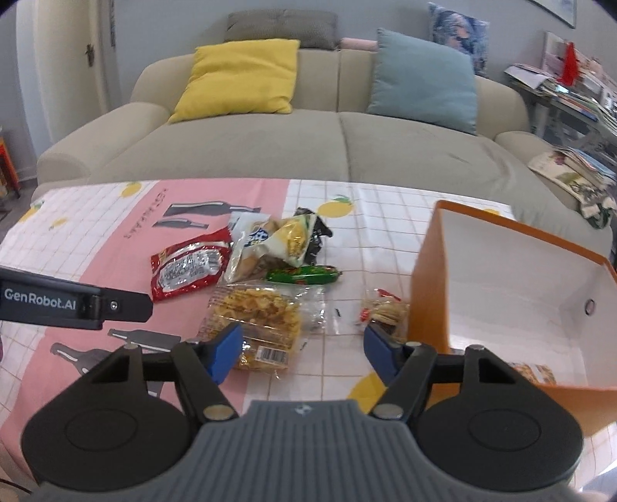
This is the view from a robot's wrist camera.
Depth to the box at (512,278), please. It's about 0.312 meters away.
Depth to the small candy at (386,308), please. It's about 0.291 meters away.
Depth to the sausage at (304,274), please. It's about 0.334 meters away.
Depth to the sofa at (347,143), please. It's about 0.756 meters away.
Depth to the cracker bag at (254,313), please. It's about 0.263 meters away.
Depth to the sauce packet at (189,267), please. It's about 0.328 meters away.
